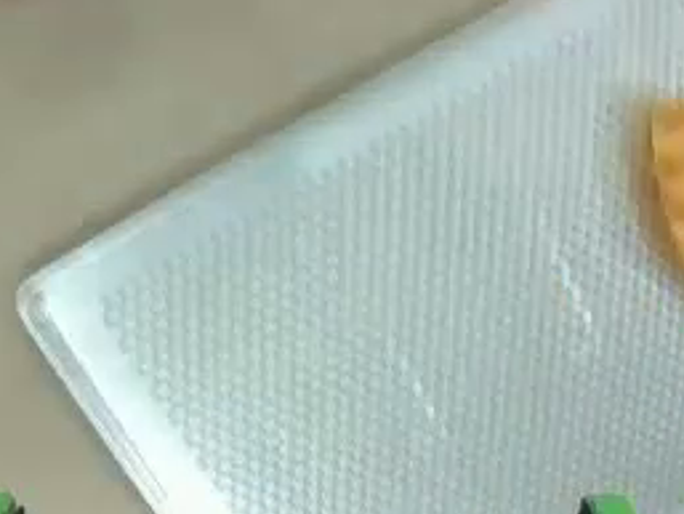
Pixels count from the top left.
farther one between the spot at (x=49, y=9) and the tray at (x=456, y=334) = the tray at (x=456, y=334)
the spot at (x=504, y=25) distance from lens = 0.42 metres
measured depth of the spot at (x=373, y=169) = 0.43 metres
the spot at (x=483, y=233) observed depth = 0.44 metres
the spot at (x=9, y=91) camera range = 0.39 metres
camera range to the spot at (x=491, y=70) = 0.42 metres
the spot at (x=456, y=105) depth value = 0.43 metres
